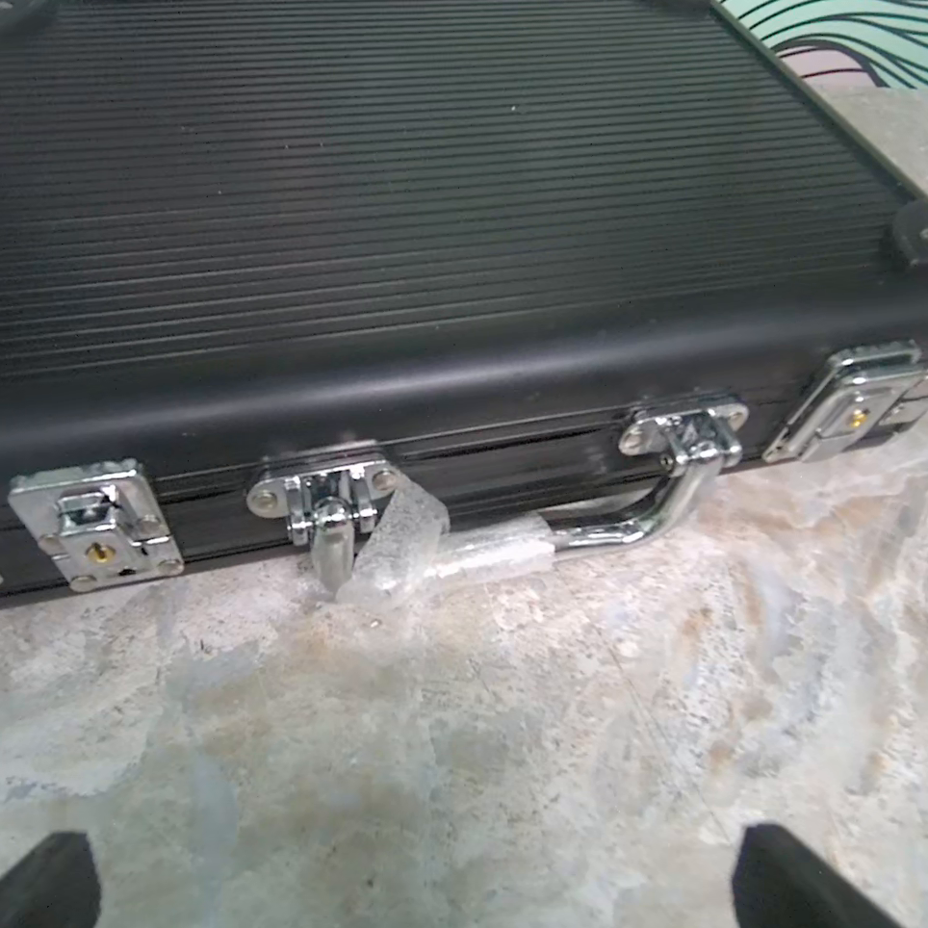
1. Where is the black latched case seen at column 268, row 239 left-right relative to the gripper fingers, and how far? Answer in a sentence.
That's 3.8 cm left.
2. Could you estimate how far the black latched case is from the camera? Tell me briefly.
Depth: 16.8 cm.
